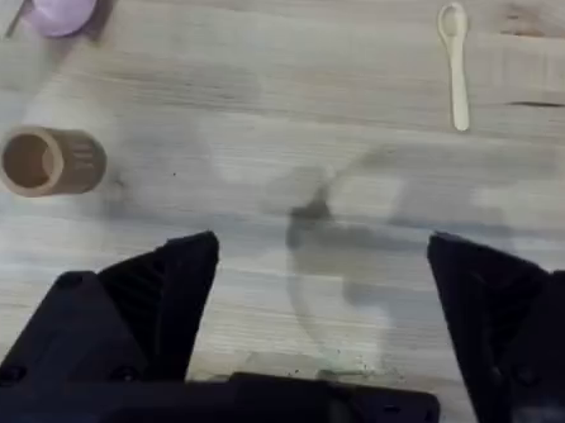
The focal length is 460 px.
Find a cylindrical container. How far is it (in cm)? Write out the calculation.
Position in the image: (52, 160)
Edges: (51, 128), (51, 194)
Span in the image = 194 - 128 = 66 px
Real span ≈ 5.4 cm
Depth = focal length · real span / span in the image = 460 · 5.4 / 66 = 37.6 cm
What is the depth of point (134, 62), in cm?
42.2
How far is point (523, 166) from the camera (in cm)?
41.9
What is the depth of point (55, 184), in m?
0.38
